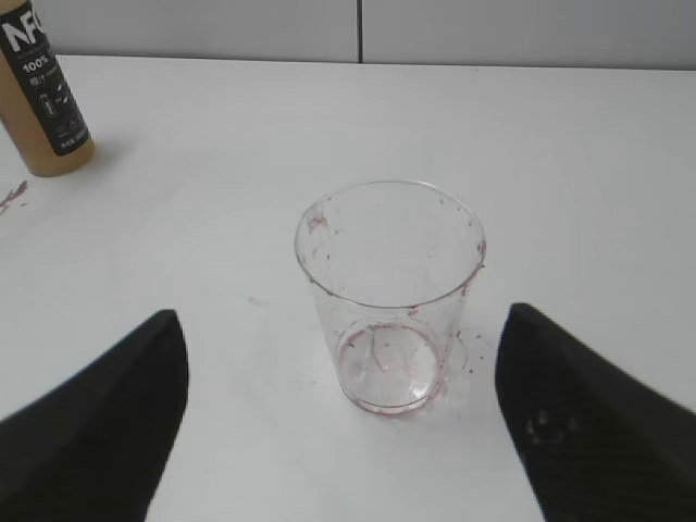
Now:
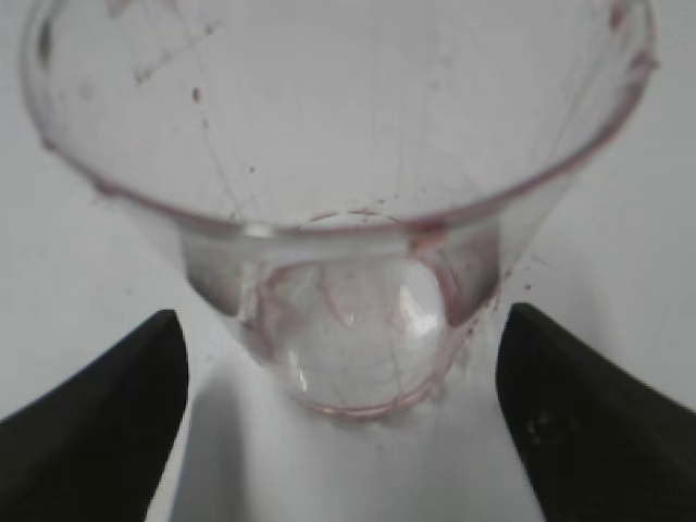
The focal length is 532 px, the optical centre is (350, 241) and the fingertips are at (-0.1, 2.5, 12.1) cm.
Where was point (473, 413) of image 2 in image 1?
[448, 418]
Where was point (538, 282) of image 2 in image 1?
[486, 354]
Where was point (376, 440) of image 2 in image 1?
[398, 427]
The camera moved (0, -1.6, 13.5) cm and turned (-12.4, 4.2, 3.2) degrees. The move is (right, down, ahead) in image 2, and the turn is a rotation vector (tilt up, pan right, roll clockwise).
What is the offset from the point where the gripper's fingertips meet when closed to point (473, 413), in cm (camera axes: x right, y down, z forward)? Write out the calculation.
In image 1: (448, 418)
Lens distortion: small
Corrected for the turn = (448, 418) rotated by (12.4, -4.2, -3.2) degrees = (411, 291)
Disparity in y = 291 - 413 = -122 px
Pixels from centre = 291 - 241 = 50 px
Depth = (focal length * move down - pixels from centre * move ahead) / disparity = (532 * (-1.6) - 50 * 13.5) / (-122) = (-851.2 - 675) / (-122) = -1526.2 / (-122) = 12.5 cm
Right of the camera = (x - centre x) * depth / focal length = (473 - 350) * 12.5 / 532 = 2.9 cm
Down from the camera = (y - centre y) * depth / focal length = (413 - 241) * 12.5 / 532 = 4.0 cm
From the fingertips = (right, down, depth) - fingertips = (2.9, 4.0, 12.5) - (-0.1, 2.5, 12.1) = (3.0, 1.5, 0.4) cm
Between the fingers? maybe
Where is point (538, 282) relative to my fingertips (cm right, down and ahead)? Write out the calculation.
In image 1: (486, 354)
Lens distortion: small
Corrected for the turn = (486, 354) rotated by (12.4, -4.2, -3.2) degrees = (445, 230)
Disparity in x = 445 - 538 = -93 px
Pixels from centre = 445 - 350 = 95 px
Depth = (focal length * move right - pixels from centre * move ahead) / disparity = (532 * 0 - 95 * 13.5) / (-93) = (0 - 1282.5) / (-93) = -1282.5 / (-93) = 13.8 cm
Right of the camera = (x - centre x) * depth / focal length = (538 - 350) * 13.8 / 532 = 4.9 cm
Down from the camera = (y - centre y) * depth / focal length = (282 - 241) * 13.8 / 532 = 1.1 cm
From the fingertips = (right, down, depth) - fingertips = (4.9, 1.1, 13.8) - (-0.1, 2.5, 12.1) = (5.0, -1.4, 1.7) cm
Between the fingers? no
